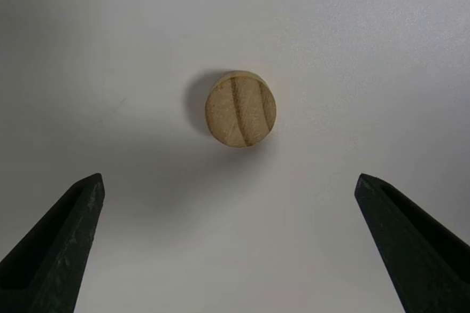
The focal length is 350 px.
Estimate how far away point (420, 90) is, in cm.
15.9
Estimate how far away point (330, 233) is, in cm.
19.6
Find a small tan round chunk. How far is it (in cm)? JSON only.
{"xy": [240, 102], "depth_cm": 15.0}
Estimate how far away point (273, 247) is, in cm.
20.3
